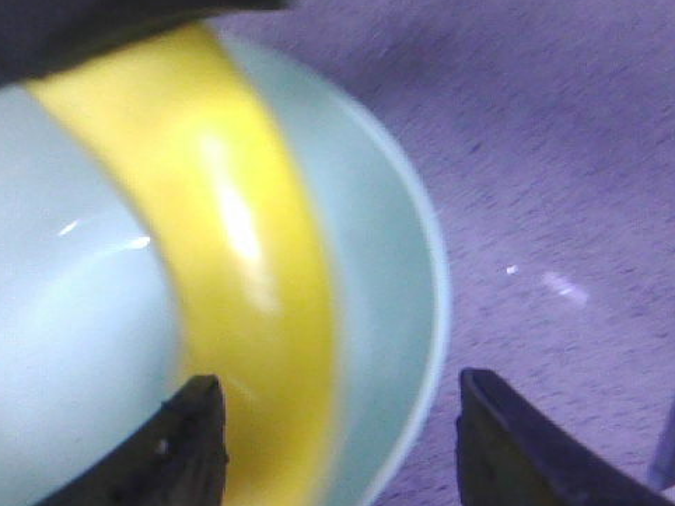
Distance from camera: which is greater, the spot at pixel [7, 14] or the spot at pixel [516, 253]?
The spot at pixel [516, 253] lies farther out.
How far is the spot at pixel [240, 373] from where the picture was taken? (in cm)
16.2 cm from the camera.
I'd like the distance from the camera to the spot at pixel [146, 149]. (in cm)
Looks like 14.6 cm.
Give me the range from the camera to the spot at pixel [171, 240]. (in cm)
15.3 cm or so.
Camera distance of the spot at pixel [172, 217]? (in cm)
About 15.1 cm.
